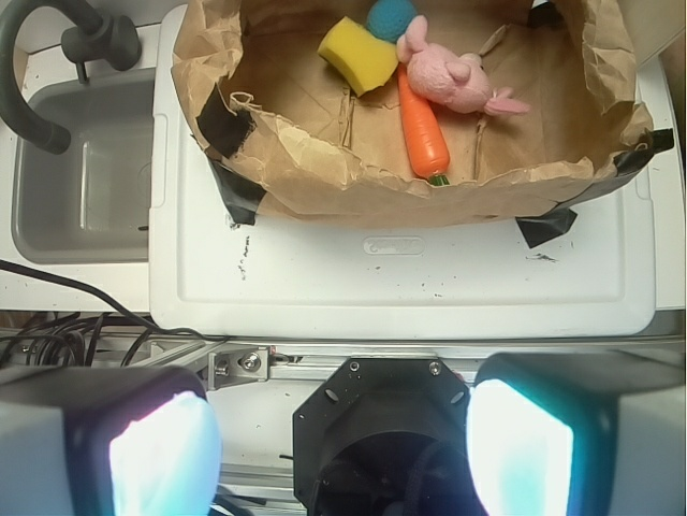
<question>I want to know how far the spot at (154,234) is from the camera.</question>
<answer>approx. 30 cm</answer>
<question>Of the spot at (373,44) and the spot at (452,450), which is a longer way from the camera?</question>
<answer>the spot at (373,44)</answer>
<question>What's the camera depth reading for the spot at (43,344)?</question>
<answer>approx. 31 cm</answer>
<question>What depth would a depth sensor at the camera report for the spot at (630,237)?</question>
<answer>approx. 26 cm</answer>
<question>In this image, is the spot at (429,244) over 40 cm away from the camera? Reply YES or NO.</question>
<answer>NO</answer>
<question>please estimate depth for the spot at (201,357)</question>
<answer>approx. 25 cm</answer>
